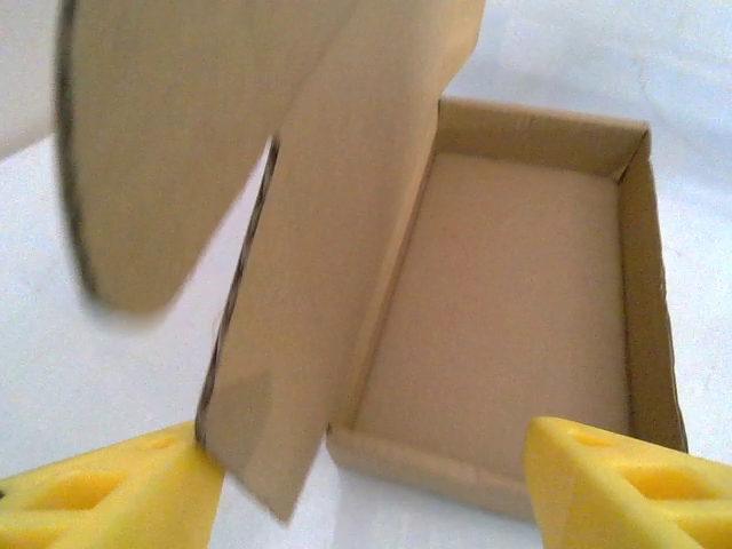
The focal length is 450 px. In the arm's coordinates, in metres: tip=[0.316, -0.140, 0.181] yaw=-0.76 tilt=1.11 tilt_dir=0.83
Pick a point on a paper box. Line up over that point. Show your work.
Paper box: pixel (448, 279)
Spot straight below the gripper: (390, 546)
Error right in the image ≈ 0.048 m
Error up in the image ≈ 0.161 m
Image right, in the arm's axes = (cos(yaw), sin(yaw)) = (cos(-0.76), sin(-0.76)) = (0.725, -0.689)
Image up, in the arm's axes = (-sin(yaw), cos(yaw)) = (0.689, 0.725)
Move = error right × image right + error up × image up = 0.048 × (0.725, -0.689) + 0.161 × (0.689, 0.725) = (0.146, 0.084) m
Goal = tip + move = (0.316, -0.140) + (0.146, 0.084) = (0.462, -0.056) m
Distance to move = √(0.146² + 0.084²) = 0.168 m
Lined up before the move (within 0.02 m)? 0.168 ≥ 0.02, so no
